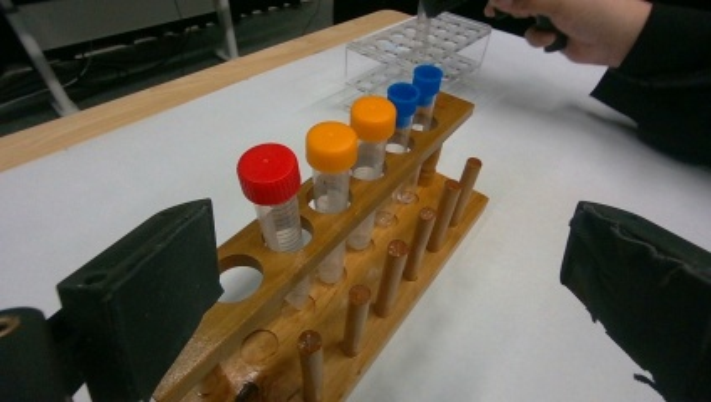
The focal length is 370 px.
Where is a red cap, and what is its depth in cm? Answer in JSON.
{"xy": [267, 164], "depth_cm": 12.0}
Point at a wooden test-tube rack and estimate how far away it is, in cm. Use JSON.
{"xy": [240, 359], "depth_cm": 18.9}
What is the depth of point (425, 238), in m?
0.20
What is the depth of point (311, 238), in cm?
16.4
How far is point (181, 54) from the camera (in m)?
1.85
